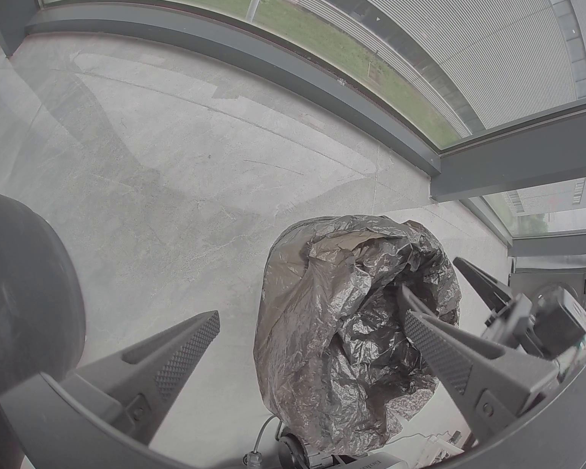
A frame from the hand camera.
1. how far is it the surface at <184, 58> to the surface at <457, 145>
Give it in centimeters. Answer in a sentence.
I get 79.1 cm.
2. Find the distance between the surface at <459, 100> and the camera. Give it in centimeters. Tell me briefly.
About 32.2 cm from the camera.
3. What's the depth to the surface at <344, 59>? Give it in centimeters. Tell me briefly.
Looks like 33.4 cm.
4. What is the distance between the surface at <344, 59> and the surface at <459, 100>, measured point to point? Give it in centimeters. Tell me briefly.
31.4 cm
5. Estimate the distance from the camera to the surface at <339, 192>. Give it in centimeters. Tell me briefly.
41.7 cm from the camera.
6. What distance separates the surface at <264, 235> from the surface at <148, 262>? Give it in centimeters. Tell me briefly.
Somewhere around 19.8 cm.
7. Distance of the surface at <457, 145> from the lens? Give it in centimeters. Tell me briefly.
Maybe 46.9 cm.
